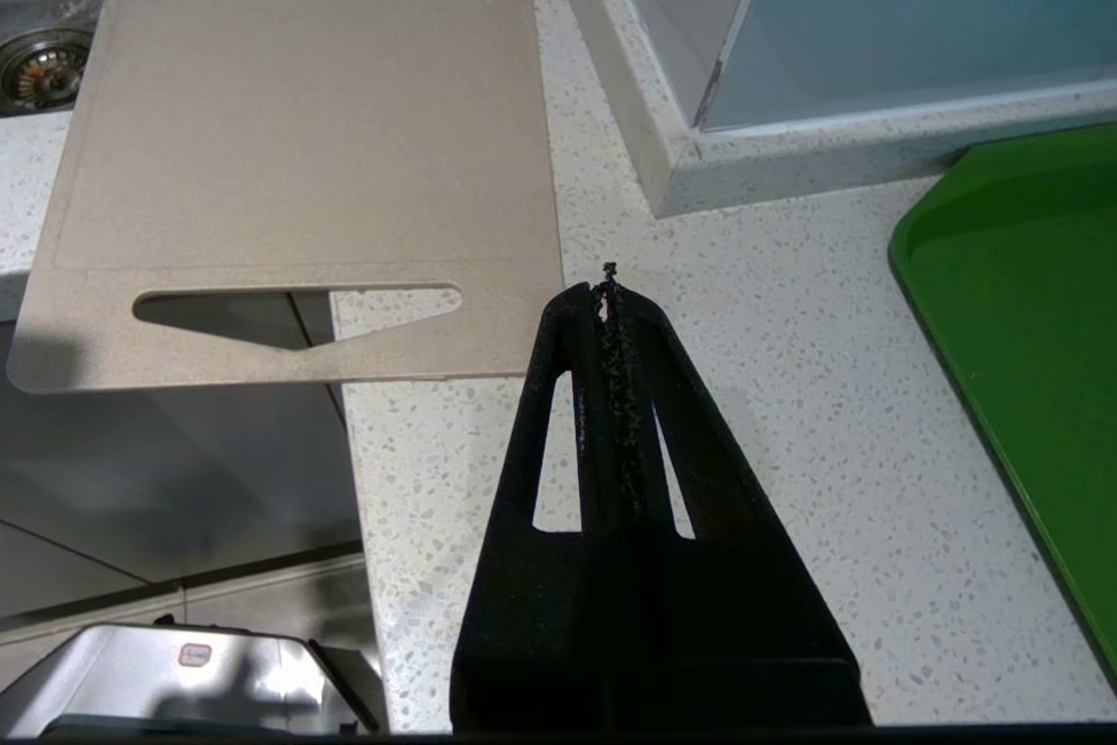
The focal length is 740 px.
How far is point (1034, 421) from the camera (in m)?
0.336
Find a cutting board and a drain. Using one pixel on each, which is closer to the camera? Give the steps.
Cutting board: at (307, 153), depth ≈ 38.4 cm
Drain: at (32, 71), depth ≈ 68.1 cm
Compare the depths: 38.4 < 68.1
Closer: cutting board
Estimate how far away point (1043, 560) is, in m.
0.307
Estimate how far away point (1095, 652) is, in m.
0.291
